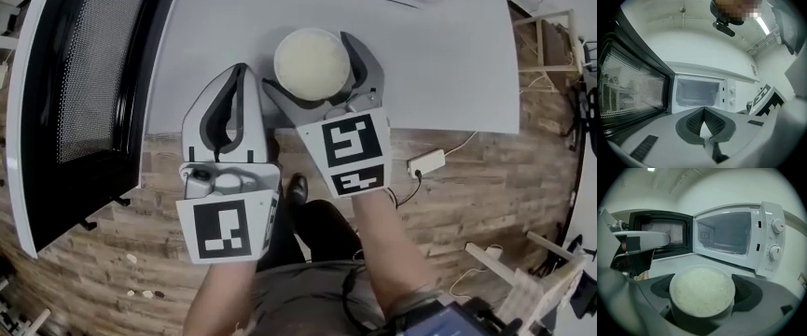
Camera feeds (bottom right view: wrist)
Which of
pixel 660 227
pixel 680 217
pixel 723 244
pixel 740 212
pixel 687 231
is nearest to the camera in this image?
pixel 740 212

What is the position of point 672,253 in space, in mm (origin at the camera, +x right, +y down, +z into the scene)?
(-156, 15, 238)

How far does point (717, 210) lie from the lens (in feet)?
0.582

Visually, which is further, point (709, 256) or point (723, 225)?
point (723, 225)

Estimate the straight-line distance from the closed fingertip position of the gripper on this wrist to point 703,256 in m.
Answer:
0.197

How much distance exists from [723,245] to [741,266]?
11.65 inches

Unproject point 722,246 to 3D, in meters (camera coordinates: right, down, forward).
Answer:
(0.193, -0.051, 0.449)

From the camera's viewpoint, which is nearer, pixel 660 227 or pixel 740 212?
pixel 740 212

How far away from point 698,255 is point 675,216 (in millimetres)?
260

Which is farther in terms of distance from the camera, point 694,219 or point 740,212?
point 694,219

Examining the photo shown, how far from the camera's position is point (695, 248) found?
313 millimetres

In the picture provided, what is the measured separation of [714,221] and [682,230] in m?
0.213

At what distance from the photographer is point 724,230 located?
40.7 centimetres

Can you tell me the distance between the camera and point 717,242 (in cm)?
48.4

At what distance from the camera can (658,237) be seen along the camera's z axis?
6.1cm

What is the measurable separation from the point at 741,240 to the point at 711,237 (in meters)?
0.273

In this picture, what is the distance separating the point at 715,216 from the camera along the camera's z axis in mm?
196

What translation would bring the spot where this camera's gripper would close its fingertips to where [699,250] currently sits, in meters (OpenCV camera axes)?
(-0.007, -0.061, 0.186)

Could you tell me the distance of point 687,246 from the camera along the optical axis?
0.288 metres

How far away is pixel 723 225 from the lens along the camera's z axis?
1.150ft

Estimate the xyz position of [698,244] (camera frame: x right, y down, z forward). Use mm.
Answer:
(-21, -45, 335)

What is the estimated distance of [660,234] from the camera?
6.4 centimetres

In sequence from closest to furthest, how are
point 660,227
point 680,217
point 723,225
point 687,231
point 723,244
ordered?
point 660,227 < point 680,217 < point 687,231 < point 723,225 < point 723,244

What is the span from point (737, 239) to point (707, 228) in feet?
0.885

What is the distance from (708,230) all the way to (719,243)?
0.172 m

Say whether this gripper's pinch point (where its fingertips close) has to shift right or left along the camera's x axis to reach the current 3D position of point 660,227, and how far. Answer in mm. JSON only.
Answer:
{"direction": "left", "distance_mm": 191}
